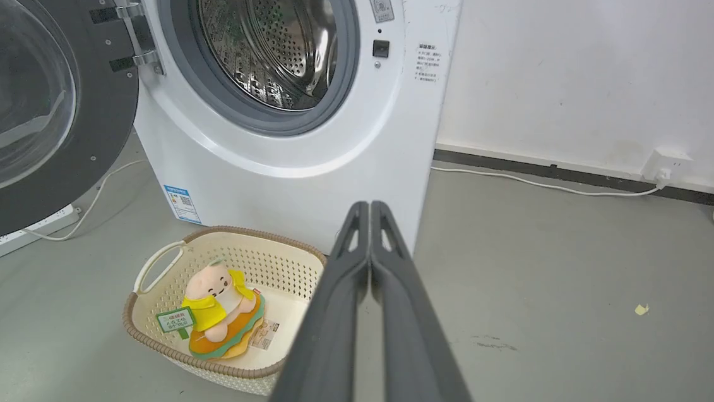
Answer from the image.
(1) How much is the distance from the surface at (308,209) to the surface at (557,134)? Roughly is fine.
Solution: 80 centimeters
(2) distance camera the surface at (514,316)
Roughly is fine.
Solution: 64 centimeters
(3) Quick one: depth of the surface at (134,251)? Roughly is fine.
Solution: 77 centimeters
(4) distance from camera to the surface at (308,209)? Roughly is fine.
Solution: 64 centimeters
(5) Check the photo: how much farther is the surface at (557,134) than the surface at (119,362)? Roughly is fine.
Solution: 36 centimeters
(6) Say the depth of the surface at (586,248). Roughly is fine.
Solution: 79 centimeters
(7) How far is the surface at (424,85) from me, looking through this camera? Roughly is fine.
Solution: 42 centimeters
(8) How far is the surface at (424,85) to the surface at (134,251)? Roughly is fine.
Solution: 79 centimeters
